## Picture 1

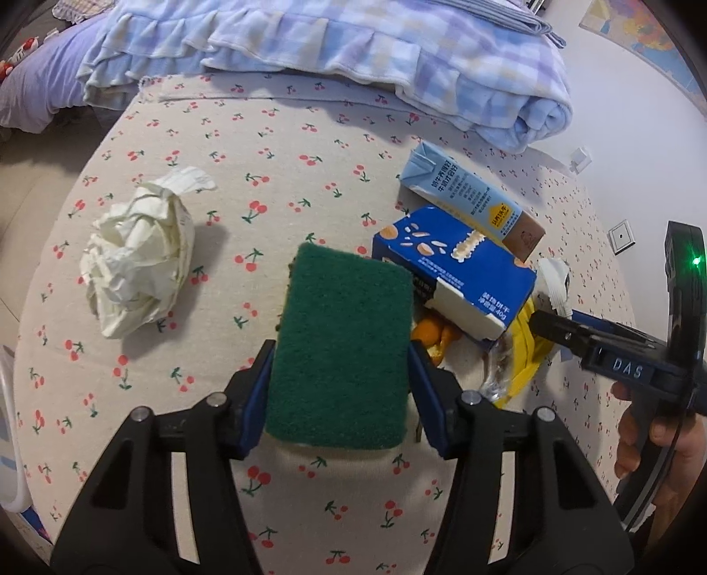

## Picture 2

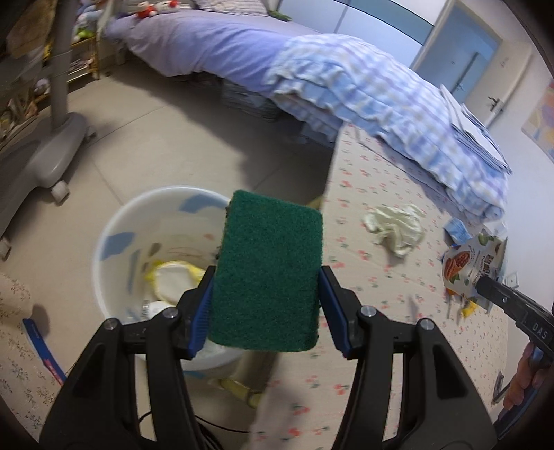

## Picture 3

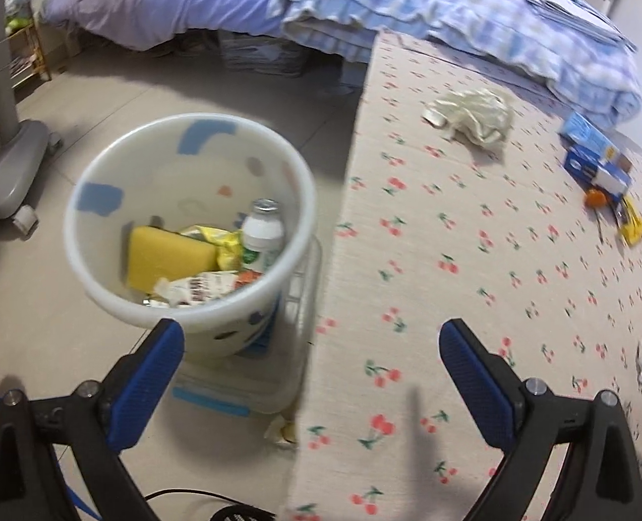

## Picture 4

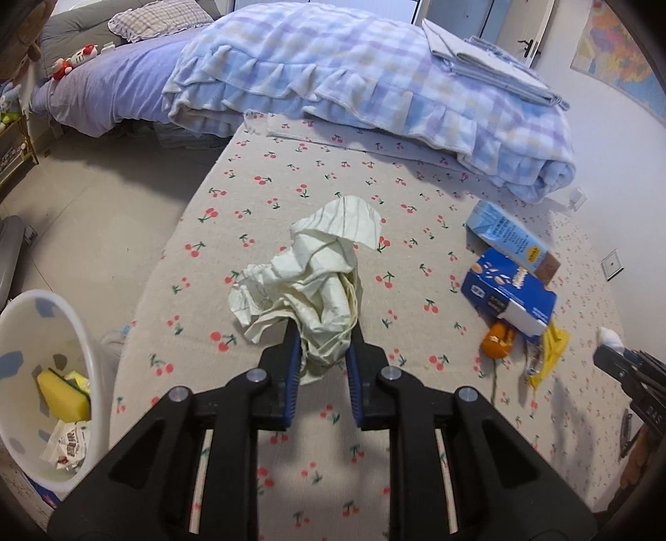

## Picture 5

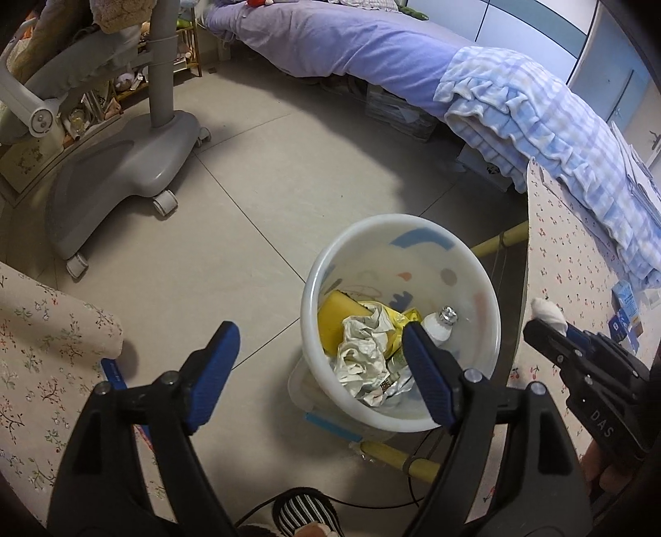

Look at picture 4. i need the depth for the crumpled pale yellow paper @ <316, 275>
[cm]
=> 10.9 cm or so.
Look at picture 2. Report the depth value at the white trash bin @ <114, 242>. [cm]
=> About 17.9 cm.
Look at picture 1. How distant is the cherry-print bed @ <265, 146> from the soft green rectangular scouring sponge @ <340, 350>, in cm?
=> I get 17.2 cm.
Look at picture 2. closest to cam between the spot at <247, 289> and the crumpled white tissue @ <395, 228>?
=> The spot at <247, 289> sits closer.
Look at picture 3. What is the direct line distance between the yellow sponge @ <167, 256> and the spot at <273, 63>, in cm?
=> It's about 82.6 cm.
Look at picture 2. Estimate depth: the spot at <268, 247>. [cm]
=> Maybe 11.3 cm.
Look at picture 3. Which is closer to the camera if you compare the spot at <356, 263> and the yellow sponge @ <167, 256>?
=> The closer one is the spot at <356, 263>.
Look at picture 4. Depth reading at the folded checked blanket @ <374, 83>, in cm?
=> Looks like 25.5 cm.
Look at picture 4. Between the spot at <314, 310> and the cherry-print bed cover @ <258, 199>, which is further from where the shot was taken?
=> The cherry-print bed cover @ <258, 199> is the more distant one.
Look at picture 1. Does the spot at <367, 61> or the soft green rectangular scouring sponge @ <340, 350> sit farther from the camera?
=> That would be the spot at <367, 61>.
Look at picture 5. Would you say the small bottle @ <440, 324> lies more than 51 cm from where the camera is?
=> no
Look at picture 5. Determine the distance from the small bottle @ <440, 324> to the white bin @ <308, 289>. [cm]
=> 15.9 cm or so.
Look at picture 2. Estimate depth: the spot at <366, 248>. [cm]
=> Maybe 24.6 cm.
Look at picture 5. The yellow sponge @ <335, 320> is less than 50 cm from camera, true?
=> yes
